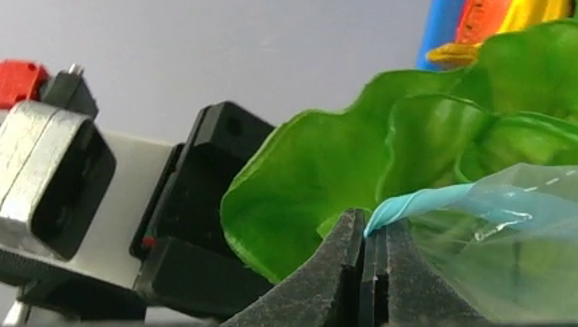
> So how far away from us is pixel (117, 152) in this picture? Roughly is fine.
24 centimeters
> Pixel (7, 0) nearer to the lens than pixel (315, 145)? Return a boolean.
false
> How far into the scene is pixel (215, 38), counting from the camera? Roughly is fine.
66 centimeters
